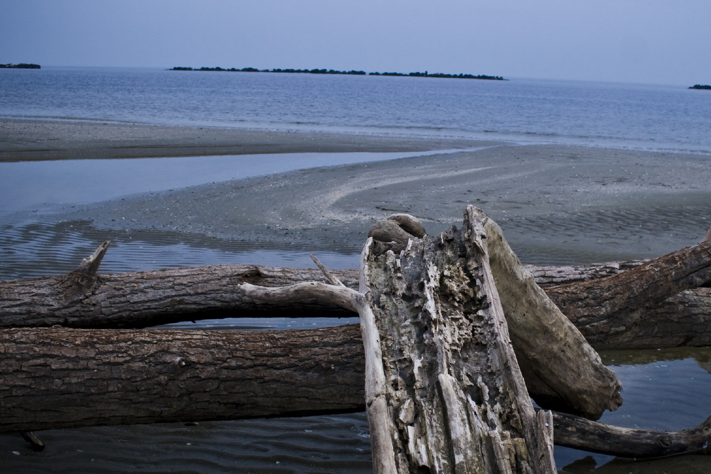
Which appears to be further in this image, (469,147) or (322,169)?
(469,147)

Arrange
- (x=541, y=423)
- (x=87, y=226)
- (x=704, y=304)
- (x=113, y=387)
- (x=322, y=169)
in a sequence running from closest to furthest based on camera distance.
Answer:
(x=541, y=423) < (x=113, y=387) < (x=704, y=304) < (x=87, y=226) < (x=322, y=169)

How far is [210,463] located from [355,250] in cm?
508

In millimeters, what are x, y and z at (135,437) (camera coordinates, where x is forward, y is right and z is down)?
(4706, -1380, 1281)

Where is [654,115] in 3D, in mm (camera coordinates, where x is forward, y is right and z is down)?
(48329, 21105, -8611)

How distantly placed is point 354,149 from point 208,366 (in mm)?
18539

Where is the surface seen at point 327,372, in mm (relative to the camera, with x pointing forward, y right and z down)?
(4129, -153, 778)

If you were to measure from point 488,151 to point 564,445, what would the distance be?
59.8 ft

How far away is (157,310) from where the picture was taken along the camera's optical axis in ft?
16.8

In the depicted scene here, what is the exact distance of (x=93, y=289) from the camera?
5.13 metres

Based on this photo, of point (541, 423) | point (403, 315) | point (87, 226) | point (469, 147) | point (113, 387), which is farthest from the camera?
point (469, 147)

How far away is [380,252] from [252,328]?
80.7 inches

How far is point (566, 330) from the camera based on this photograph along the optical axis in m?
4.02

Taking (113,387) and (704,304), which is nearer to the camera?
(113,387)

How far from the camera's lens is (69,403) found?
13.0ft

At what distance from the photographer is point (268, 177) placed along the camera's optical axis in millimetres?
15632

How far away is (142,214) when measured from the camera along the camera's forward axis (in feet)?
37.5

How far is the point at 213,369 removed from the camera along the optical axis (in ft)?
13.3

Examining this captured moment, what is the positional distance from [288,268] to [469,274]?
229 cm

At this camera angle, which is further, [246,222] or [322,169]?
[322,169]

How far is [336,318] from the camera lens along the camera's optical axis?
5.85 meters

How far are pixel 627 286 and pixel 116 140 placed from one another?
2000 centimetres

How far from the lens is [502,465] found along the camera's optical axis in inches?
97.0
